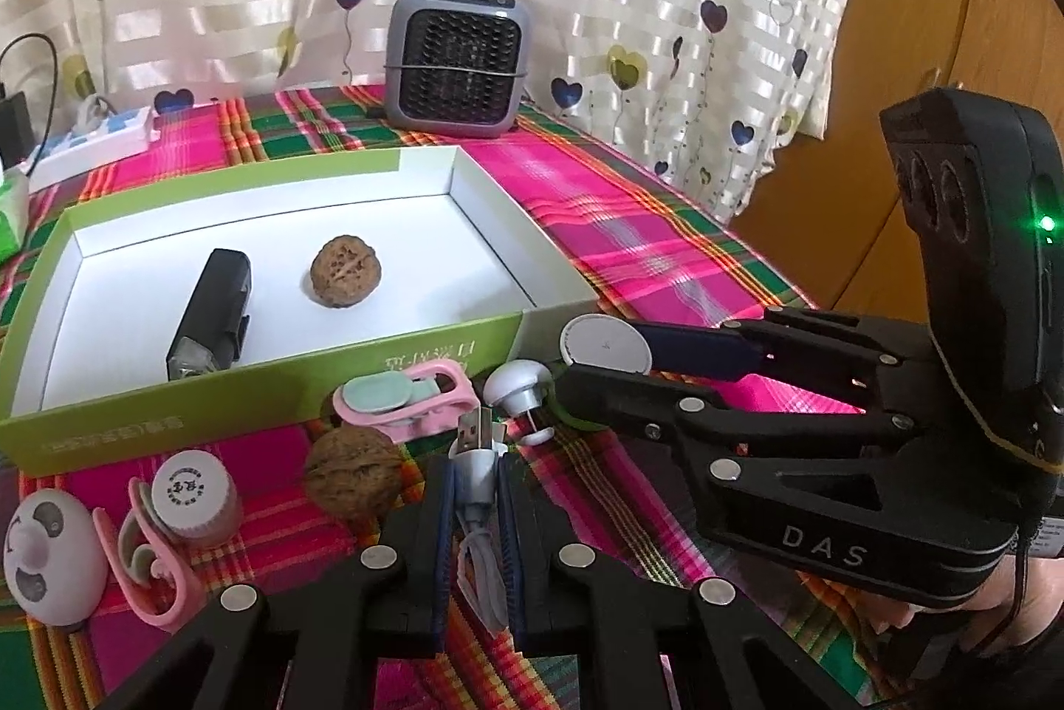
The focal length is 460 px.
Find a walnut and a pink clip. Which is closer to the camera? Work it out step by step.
Walnut: at (345, 272), depth ≈ 18.1 cm
Pink clip: at (400, 400), depth ≈ 14.2 cm
Compare the depths: 14.2 < 18.1
Closer to the camera: pink clip
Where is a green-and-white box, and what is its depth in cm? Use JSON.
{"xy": [252, 397], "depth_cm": 13.3}
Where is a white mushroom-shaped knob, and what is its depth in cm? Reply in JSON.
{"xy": [520, 393], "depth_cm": 15.9}
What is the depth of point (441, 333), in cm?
15.0
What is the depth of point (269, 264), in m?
0.21
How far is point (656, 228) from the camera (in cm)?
30.9
